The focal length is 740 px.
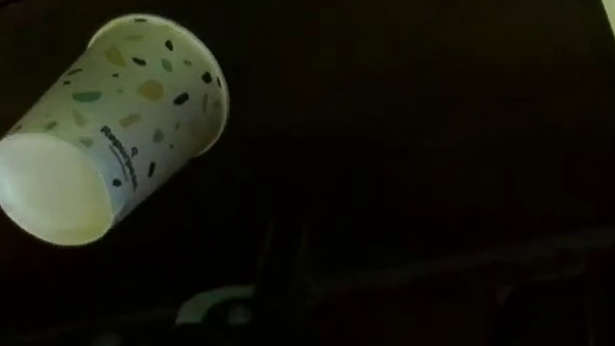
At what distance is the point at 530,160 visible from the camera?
0.40 m

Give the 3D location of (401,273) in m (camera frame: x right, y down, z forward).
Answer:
(0.059, 0.063, 0.459)

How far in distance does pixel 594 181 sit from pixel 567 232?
0.04m

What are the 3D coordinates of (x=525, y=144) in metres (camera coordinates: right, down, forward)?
(0.118, -0.015, 0.392)

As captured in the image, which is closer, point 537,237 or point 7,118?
point 537,237

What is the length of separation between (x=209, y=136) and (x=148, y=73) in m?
0.06

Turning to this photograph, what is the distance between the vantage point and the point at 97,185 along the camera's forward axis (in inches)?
13.46

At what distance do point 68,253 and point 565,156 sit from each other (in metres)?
0.34

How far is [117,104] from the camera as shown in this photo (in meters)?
0.36

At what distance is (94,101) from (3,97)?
0.477 feet

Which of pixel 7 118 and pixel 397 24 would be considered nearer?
pixel 397 24

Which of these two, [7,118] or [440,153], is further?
[7,118]

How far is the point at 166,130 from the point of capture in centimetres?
38.2

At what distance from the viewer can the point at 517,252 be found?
0.43 m

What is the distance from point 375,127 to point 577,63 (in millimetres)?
114

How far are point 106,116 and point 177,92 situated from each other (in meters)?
0.05

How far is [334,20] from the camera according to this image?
386 millimetres

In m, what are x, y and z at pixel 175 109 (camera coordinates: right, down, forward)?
(-0.067, -0.033, 0.390)

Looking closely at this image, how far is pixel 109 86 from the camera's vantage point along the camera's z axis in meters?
0.37

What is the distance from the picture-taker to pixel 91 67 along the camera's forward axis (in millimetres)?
381

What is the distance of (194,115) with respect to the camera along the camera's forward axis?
405 millimetres
